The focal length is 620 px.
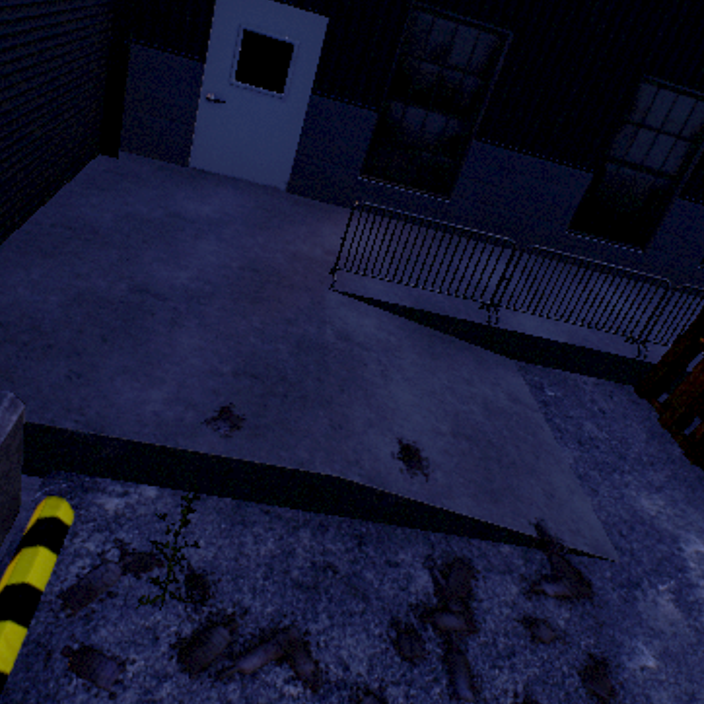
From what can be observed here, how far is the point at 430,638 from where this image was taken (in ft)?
13.2

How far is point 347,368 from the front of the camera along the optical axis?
226 inches

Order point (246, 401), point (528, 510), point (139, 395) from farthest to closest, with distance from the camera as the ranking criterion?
point (528, 510)
point (246, 401)
point (139, 395)

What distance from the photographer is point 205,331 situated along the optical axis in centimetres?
552

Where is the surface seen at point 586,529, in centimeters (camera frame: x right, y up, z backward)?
(195, -147, -533)

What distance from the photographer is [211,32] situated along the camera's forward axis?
8.19 metres

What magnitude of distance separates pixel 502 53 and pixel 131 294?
6.27 metres

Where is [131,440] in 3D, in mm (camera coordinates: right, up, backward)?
(-1483, -583, -4160)

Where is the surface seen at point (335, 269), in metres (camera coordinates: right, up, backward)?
(-0.20, 0.96, -7.07)

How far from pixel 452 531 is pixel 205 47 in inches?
275

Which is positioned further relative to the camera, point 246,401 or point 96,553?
point 246,401

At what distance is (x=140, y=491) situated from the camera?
14.2ft

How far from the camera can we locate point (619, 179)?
32.3 ft

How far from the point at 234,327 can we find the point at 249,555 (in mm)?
2249

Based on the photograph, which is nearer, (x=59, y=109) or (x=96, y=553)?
(x=96, y=553)

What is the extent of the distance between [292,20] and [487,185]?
373cm

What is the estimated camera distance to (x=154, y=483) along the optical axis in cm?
437

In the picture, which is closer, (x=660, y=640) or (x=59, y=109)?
(x=660, y=640)

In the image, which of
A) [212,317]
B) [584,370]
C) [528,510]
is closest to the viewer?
[528,510]

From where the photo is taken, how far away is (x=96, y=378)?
4568 millimetres

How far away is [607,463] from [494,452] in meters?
1.43

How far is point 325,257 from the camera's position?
7710 millimetres

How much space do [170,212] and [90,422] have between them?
13.1 ft
